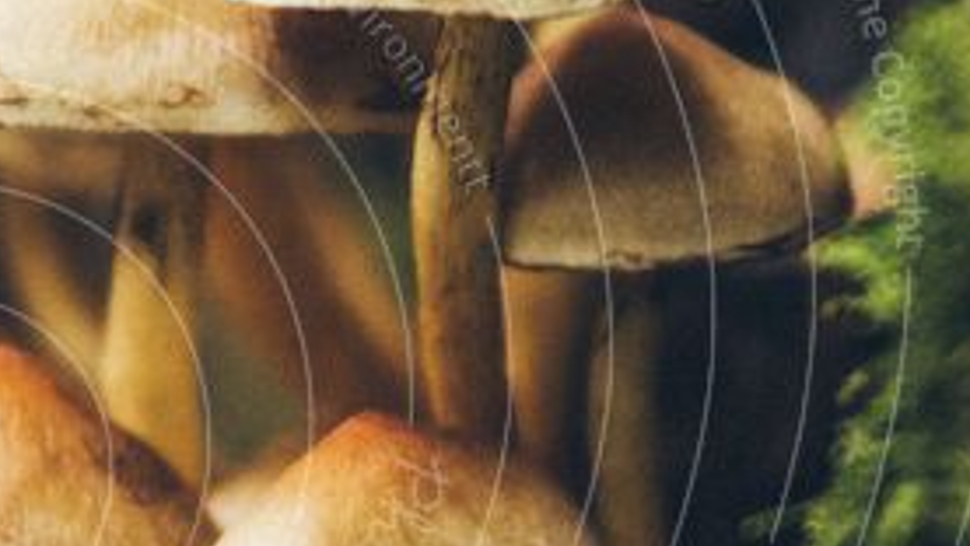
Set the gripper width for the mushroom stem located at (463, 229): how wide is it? about 0.6 cm
